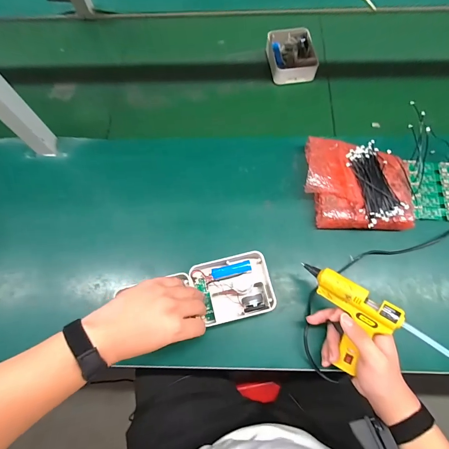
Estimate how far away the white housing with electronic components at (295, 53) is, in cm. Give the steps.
Endpoints: (293, 28), (293, 83)
Real size ≈ 13.1 cm
Apparent size = 83 − 28 = 55 px
Focal length ≈ 280 px
Depth = focal length × real size / apparent size = 280 × 13.1 / 55 = 66.7 cm
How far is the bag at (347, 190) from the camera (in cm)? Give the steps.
Endpoints: (304, 186), (410, 186)
Real size ≈ 19.9 cm
Apparent size = 410 − 304 = 106 px
Depth = focal length × real size / apparent size = 280 × 19.9 / 106 = 52.6 cm
